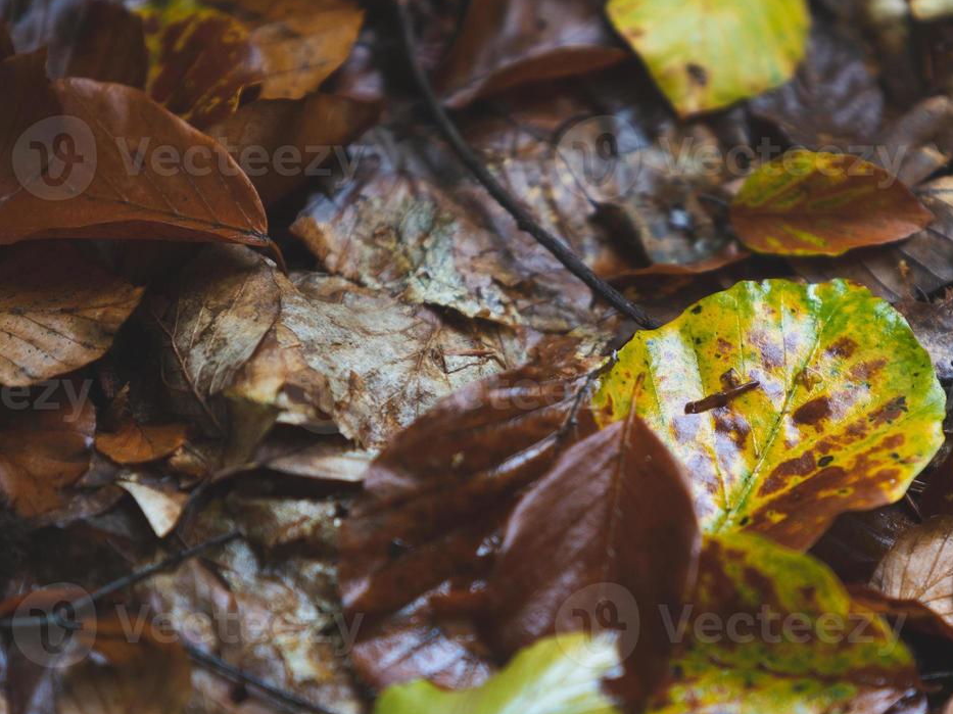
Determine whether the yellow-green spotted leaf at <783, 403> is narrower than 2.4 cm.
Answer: no
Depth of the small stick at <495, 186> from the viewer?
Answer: 32.4 cm
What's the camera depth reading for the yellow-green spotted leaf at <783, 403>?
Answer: 27.8 cm
